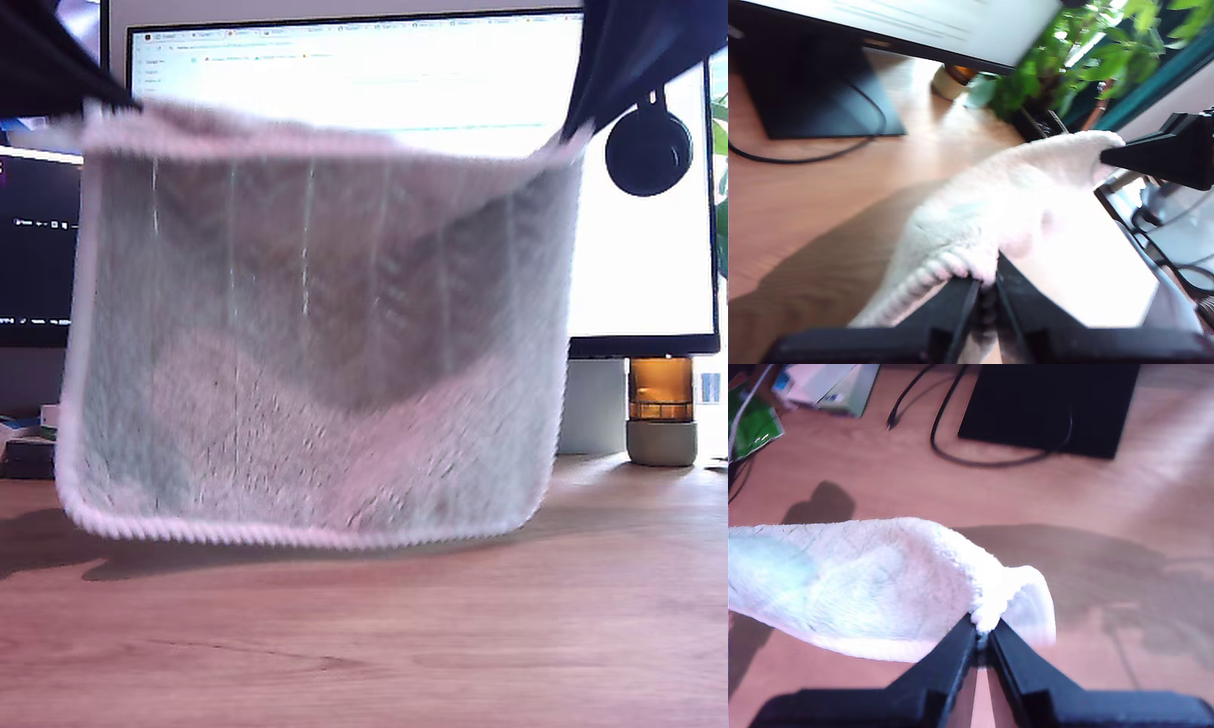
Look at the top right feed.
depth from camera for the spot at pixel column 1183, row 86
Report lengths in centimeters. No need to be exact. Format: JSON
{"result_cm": 162}
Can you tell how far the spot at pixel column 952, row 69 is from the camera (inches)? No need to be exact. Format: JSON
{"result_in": 23}
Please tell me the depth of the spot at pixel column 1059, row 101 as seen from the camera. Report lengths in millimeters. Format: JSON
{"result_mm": 698}
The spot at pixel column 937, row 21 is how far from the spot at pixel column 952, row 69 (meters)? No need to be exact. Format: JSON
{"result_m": 0.19}
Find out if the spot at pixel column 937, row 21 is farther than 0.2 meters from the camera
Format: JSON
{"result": true}
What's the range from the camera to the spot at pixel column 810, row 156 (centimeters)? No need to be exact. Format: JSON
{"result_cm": 37}
